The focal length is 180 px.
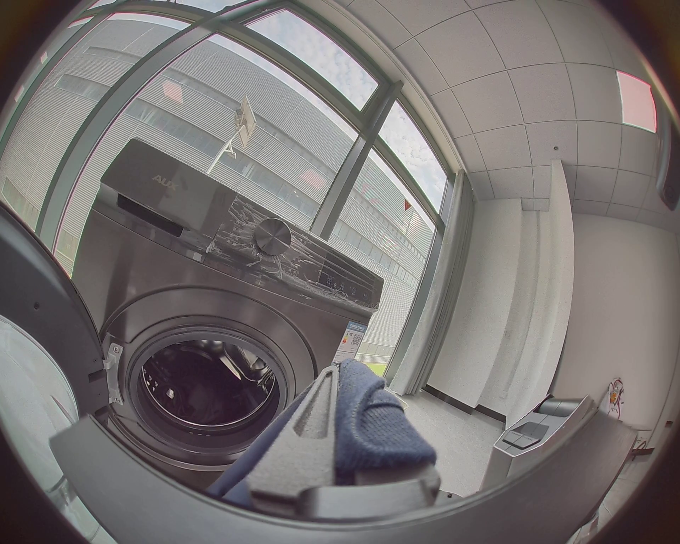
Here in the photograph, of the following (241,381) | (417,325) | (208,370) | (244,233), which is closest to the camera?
(244,233)

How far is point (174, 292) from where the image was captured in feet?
0.707

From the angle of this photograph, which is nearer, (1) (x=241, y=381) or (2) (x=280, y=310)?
(2) (x=280, y=310)

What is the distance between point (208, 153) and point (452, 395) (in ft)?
10.112

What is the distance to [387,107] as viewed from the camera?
126.8cm

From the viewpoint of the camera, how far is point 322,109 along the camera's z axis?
1.091 meters

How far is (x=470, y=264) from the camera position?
7.089 ft

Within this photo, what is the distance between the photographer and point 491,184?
6.474 feet

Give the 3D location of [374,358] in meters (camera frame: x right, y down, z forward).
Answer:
(0.347, 0.896, 1.751)

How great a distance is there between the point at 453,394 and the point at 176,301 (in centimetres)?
259.0

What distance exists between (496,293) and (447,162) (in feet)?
5.985

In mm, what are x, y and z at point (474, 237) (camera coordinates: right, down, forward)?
(1898, -485, 2236)

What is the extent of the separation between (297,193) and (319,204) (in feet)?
0.564

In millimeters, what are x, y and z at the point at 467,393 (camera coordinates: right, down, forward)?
(1469, 1416, 1607)

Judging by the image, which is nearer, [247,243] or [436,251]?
[247,243]

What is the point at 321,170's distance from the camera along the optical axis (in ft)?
3.857

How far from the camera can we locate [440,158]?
6.394ft

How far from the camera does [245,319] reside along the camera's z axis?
0.286 m

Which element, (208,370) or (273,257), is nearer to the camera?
(273,257)

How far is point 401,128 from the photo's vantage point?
151.5 cm

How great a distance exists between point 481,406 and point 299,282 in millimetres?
2631

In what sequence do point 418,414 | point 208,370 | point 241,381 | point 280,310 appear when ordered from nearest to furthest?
point 280,310 < point 208,370 < point 241,381 < point 418,414

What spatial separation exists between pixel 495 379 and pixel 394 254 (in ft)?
6.362
